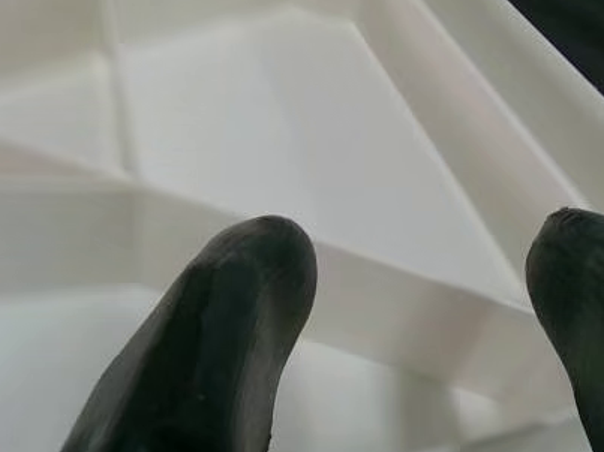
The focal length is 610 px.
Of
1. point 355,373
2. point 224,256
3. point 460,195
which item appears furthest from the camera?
point 460,195

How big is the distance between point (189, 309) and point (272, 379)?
0.019 metres

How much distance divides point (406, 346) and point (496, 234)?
0.064 meters

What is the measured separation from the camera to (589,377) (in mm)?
76

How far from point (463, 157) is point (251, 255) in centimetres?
14.5

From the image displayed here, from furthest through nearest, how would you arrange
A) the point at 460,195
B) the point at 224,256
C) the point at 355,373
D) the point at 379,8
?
1. the point at 379,8
2. the point at 460,195
3. the point at 355,373
4. the point at 224,256

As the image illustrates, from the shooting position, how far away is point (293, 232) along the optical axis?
99mm

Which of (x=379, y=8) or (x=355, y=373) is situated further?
(x=379, y=8)

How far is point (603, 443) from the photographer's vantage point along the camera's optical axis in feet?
0.237

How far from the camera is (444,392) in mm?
149

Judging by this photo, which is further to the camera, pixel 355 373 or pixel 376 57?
pixel 376 57

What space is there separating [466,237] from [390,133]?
5.6cm

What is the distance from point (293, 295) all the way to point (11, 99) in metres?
0.136

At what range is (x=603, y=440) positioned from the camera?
0.072 meters

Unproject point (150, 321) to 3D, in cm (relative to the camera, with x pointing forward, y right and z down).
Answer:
(7.3, -1.7, 1.1)

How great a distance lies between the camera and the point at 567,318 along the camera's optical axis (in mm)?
84

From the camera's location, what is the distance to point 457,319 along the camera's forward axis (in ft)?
0.486

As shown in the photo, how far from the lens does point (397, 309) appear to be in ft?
0.489

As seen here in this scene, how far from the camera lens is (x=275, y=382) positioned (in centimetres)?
8.6

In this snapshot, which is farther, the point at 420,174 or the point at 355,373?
the point at 420,174

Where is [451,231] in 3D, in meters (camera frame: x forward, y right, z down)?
(0.191, 0.048, 0.002)

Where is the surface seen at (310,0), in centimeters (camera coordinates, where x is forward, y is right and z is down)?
(27.9, 0.4, -10.5)
